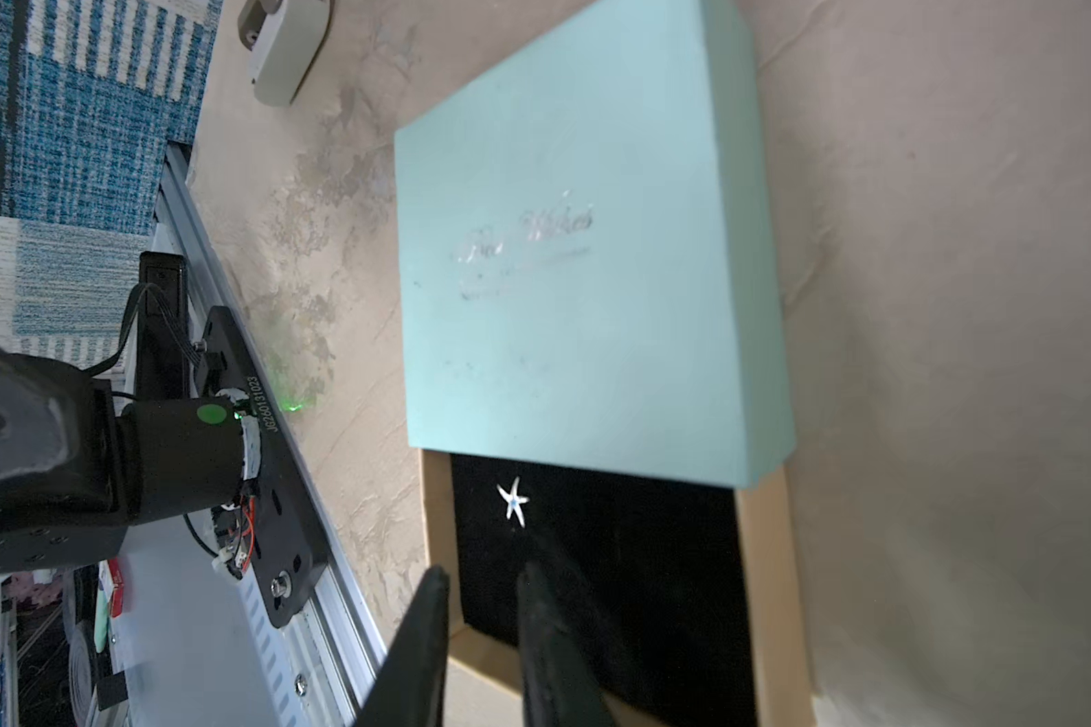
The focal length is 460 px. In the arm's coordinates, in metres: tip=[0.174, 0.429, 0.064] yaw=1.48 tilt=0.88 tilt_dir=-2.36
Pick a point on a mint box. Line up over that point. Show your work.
Mint box: at (580, 243)
Where the gripper would land: (601, 531)
Gap right in the image ≈ 0.016 m (measured parallel to the ground, though from here the point appears left of the landing spot)
Gap up in the image ≈ 0.068 m
Image right, in the arm's axes = (cos(yaw), sin(yaw)) = (cos(1.48), sin(1.48)) = (0.091, 0.996)
Image up, in the arm's axes = (-sin(yaw), cos(yaw)) = (-0.996, 0.091)
Move = gap right × image right + gap up × image up = 0.016 × (0.091, 0.996) + 0.068 × (-0.996, 0.091) = (-0.066, 0.022) m
New position = tip + move = (0.174, 0.429) + (-0.066, 0.022) = (0.108, 0.451) m
Length of the move = √((-0.066)² + 0.022²) = 0.070 m
Lined up already (within 0.02 m)? 0.070 ≥ 0.02, so no
